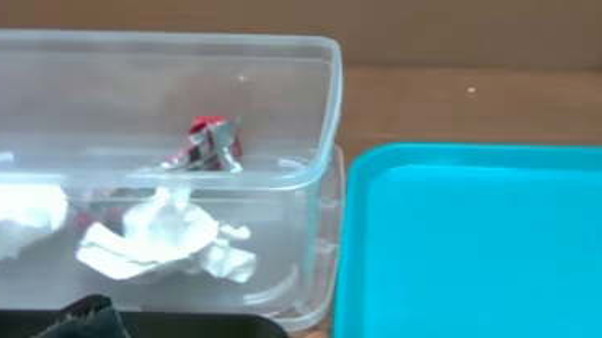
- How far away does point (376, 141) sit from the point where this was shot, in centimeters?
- 46.5 centimeters
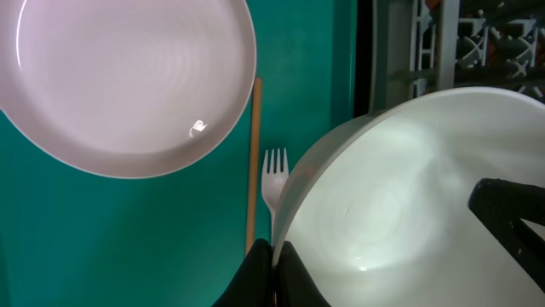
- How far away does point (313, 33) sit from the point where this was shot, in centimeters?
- 23.4 centimeters
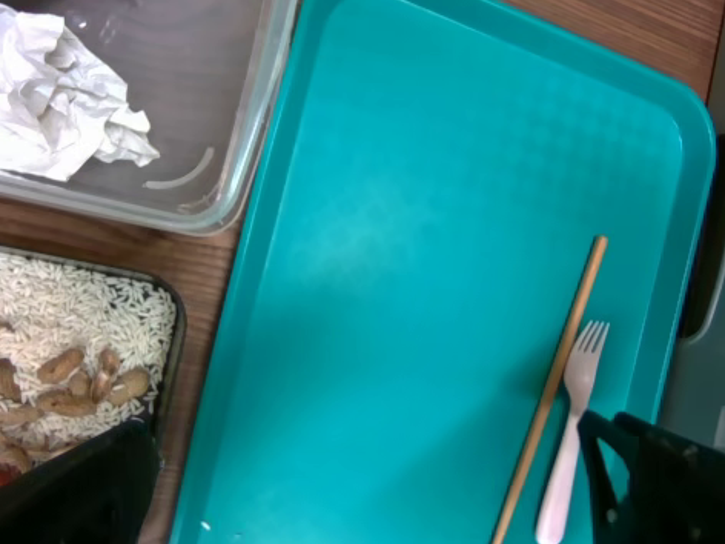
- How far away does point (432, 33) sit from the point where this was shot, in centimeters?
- 30.3 centimeters
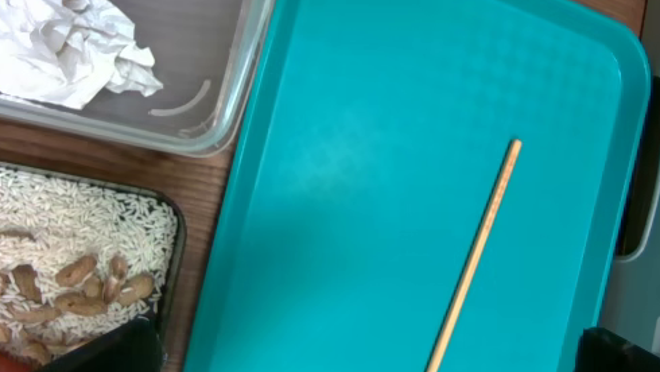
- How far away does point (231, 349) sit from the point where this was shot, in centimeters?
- 29.0 centimeters
